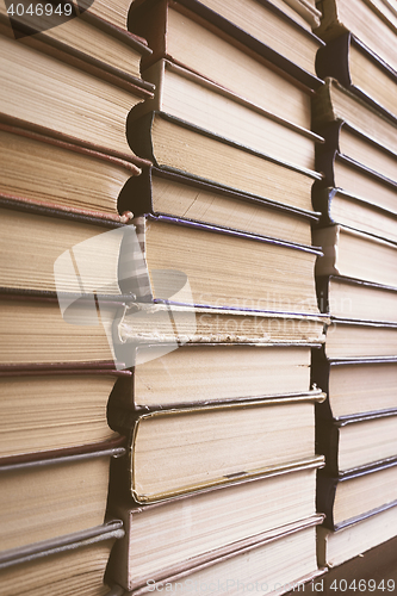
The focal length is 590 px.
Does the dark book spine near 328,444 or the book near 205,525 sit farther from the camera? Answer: The dark book spine.
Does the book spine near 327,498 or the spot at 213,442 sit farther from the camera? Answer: The book spine near 327,498.
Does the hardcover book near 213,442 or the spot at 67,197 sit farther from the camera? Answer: The hardcover book near 213,442.
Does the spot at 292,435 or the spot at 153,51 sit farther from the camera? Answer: The spot at 292,435.
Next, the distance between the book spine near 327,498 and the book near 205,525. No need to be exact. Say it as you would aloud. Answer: One hundred millimetres.
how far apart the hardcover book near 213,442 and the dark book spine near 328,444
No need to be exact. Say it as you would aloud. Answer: Ninety-nine millimetres.
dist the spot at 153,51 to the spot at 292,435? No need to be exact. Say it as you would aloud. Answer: Two hundred thirty-one millimetres.
